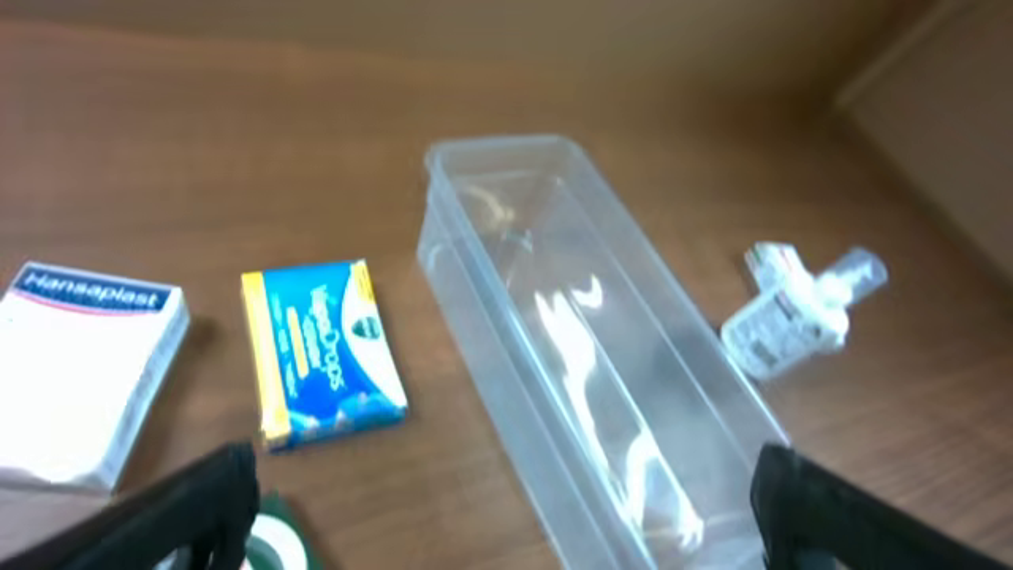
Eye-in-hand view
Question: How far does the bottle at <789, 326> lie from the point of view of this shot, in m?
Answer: 0.413 metres

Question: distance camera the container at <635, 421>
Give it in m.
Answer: 0.394 metres

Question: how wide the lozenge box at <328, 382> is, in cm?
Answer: 7.7 centimetres

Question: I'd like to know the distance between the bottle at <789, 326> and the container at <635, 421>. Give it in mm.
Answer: 149 millimetres

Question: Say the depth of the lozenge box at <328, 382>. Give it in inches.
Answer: 12.0 inches

